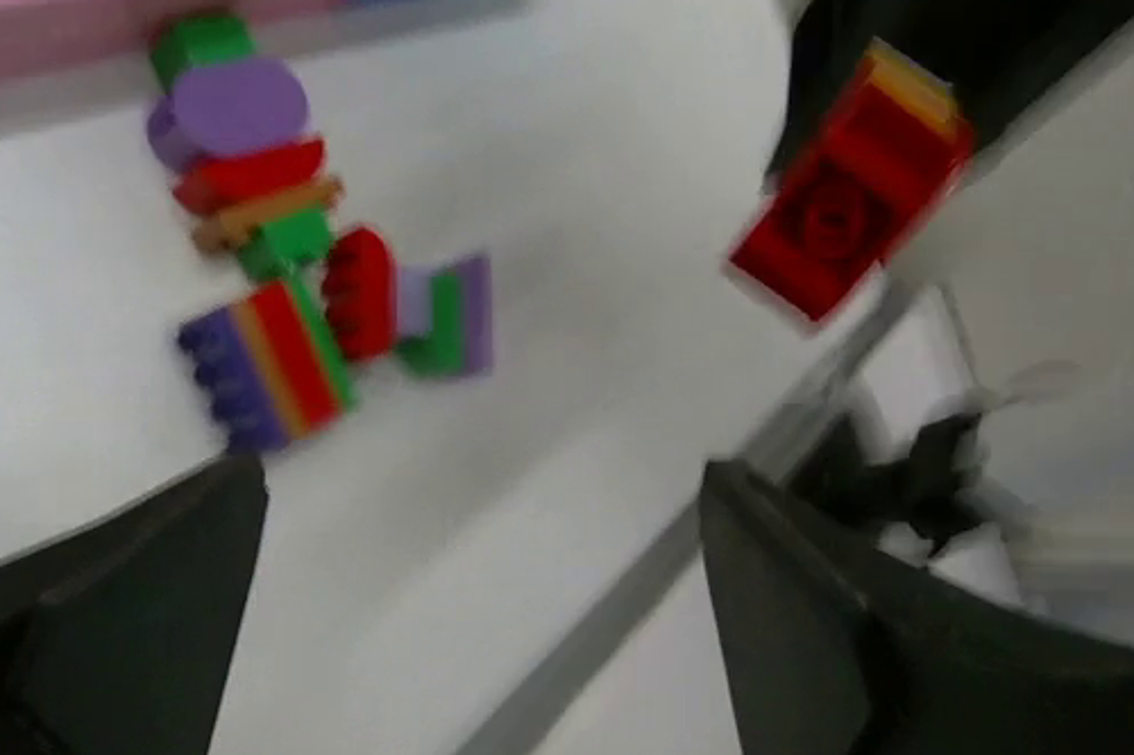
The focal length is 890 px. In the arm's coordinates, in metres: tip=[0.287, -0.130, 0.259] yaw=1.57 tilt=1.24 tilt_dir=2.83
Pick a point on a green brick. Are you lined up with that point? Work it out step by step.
Green brick: at (202, 39)
Spot straight below the gripper: (59, 537)
Gap right in the image ≈ 0.022 m
Gap up in the image ≈ 0.203 m
Image right, in the arm's axes = (cos(yaw), sin(yaw)) = (cos(1.57), sin(1.57)) = (0.001, 1.000)
Image up, in the arm's axes = (-sin(yaw), cos(yaw)) = (-1.000, 0.001)
Move = gap right × image right + gap up × image up = 0.022 × (0.001, 1.000) + 0.203 × (-1.000, 0.001) = (-0.203, 0.022) m
Target = tip + move = (0.287, -0.130) + (-0.203, 0.022) = (0.084, -0.108) m
Distance to move = √((-0.203)² + 0.022²) = 0.204 m
Lined up (within 0.02 m)? 0.204 ≥ 0.02, so no
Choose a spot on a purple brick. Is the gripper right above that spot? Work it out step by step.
Purple brick: at (207, 338)
Spot straight below the gripper: (59, 537)
Gap right in the image ≈ 0.041 m
Gap up in the image ≈ 0.080 m
Image right, in the arm's axes = (cos(yaw), sin(yaw)) = (cos(1.57), sin(1.57)) = (0.001, 1.000)
Image up, in the arm's axes = (-sin(yaw), cos(yaw)) = (-1.000, 0.001)
Move = gap right × image right + gap up × image up = 0.041 × (0.001, 1.000) + 0.080 × (-1.000, 0.001) = (-0.080, 0.041) m
Target = tip + move = (0.287, -0.130) + (-0.080, 0.041) = (0.207, -0.089) m
Distance to move = √((-0.080)² + 0.041²) = 0.090 m
Lined up (within 0.02 m)? 0.090 ≥ 0.02, so no
